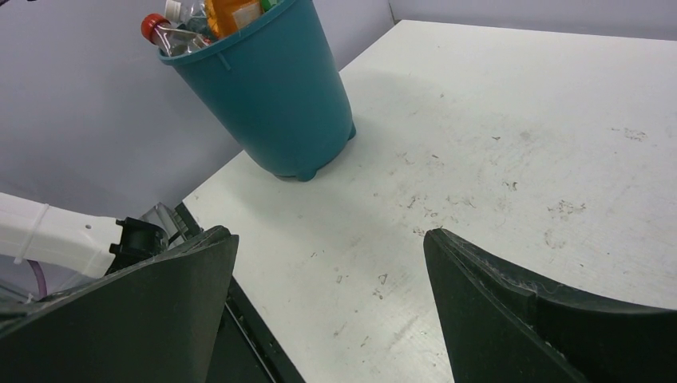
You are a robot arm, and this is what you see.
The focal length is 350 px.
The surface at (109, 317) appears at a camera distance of 7 cm.
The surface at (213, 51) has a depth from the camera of 41 cm.
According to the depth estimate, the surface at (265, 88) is 47 cm from the camera.
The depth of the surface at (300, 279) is 48 cm.
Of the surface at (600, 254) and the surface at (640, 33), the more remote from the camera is the surface at (640, 33).
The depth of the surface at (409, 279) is 42 cm.
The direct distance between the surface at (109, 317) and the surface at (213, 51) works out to 41 cm.
